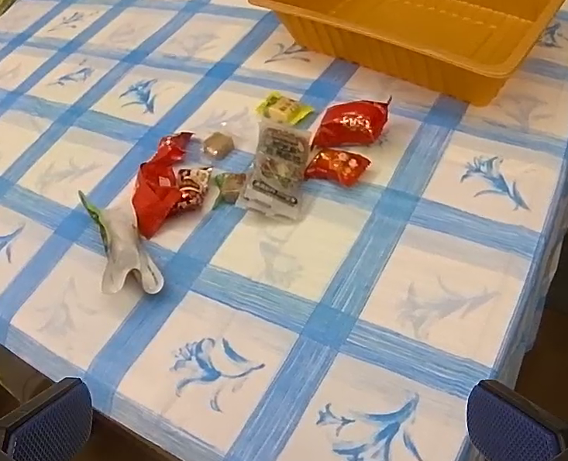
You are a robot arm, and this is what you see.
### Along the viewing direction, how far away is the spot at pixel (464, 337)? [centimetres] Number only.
34.5

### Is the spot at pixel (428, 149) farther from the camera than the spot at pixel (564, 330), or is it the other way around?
spot at pixel (564, 330)

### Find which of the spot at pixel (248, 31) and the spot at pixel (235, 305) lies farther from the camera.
spot at pixel (248, 31)

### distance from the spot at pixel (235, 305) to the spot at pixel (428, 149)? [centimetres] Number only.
20.3

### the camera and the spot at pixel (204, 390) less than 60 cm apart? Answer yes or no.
Yes

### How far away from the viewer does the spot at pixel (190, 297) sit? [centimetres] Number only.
40.1

